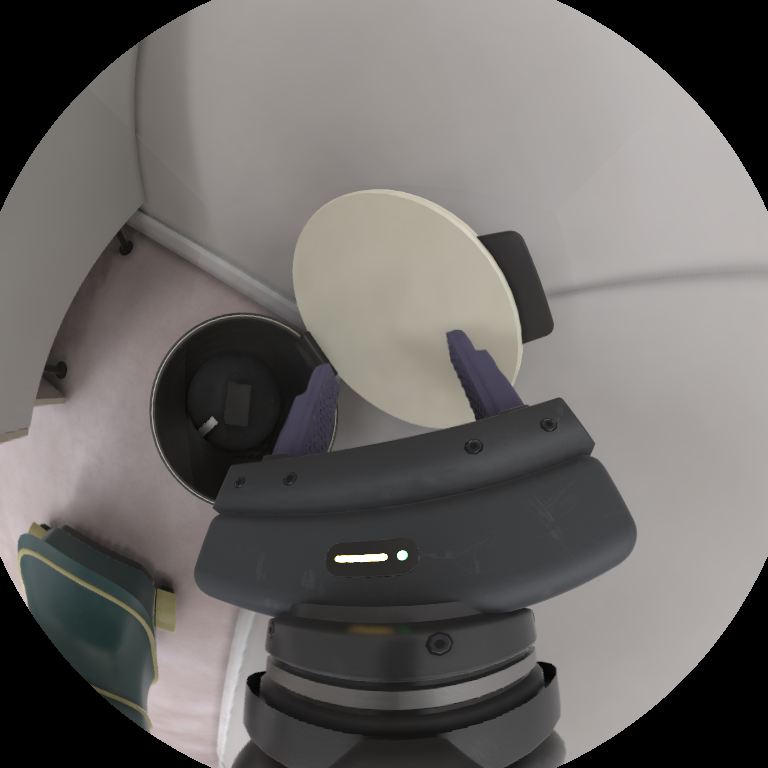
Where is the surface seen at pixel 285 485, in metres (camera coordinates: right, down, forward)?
(-0.028, 0.028, 0.064)

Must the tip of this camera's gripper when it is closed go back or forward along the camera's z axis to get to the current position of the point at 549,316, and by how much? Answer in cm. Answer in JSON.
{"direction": "back", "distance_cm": 2.3}

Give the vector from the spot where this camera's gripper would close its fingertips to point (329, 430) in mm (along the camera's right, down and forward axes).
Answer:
(-32, 38, -26)

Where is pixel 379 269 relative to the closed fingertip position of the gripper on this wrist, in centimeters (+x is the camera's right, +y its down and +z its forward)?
(-0.7, -7.4, 2.9)

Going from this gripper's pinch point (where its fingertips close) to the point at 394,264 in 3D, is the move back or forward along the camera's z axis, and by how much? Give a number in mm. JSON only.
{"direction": "forward", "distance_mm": 18}

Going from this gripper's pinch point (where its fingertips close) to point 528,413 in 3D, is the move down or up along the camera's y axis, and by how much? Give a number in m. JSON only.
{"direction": "down", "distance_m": 0.022}

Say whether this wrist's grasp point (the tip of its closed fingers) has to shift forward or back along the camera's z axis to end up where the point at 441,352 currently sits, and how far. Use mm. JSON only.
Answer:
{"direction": "forward", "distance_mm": 48}

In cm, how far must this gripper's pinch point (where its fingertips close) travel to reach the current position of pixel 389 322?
7.3

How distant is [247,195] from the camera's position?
0.856 ft

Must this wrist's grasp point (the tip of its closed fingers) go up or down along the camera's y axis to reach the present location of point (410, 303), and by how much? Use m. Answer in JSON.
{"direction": "up", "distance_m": 0.048}

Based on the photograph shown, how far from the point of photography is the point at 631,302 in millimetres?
171

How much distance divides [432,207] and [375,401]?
23.5 centimetres

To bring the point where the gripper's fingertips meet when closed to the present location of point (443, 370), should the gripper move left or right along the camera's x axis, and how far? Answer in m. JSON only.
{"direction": "right", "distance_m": 0.047}

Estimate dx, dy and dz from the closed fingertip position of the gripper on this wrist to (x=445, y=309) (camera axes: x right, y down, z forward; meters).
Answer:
(0.040, -0.039, 0.019)

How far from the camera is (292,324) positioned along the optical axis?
0.642 m

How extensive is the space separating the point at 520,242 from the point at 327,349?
0.246 meters

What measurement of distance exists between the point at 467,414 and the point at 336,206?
213 millimetres

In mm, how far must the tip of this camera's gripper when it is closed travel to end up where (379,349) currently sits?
96

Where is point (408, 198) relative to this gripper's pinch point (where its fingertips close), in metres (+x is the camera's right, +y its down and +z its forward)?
(0.012, -0.102, -0.023)

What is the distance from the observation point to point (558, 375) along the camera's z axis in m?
0.222
